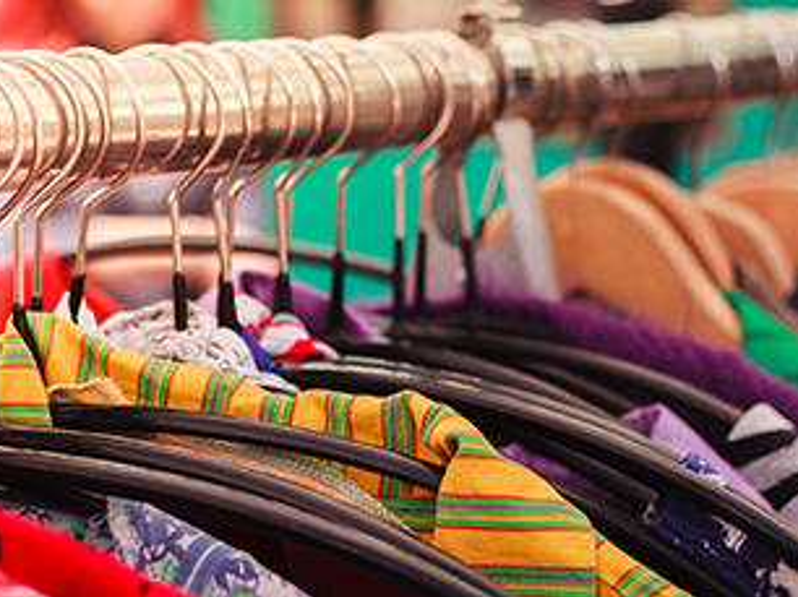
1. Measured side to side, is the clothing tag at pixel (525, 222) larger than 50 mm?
Nope.
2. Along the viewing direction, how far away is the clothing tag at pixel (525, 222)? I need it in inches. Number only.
27
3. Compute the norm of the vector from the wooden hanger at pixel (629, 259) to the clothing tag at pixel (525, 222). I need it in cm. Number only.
7
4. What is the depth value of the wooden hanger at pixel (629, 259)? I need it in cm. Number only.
74
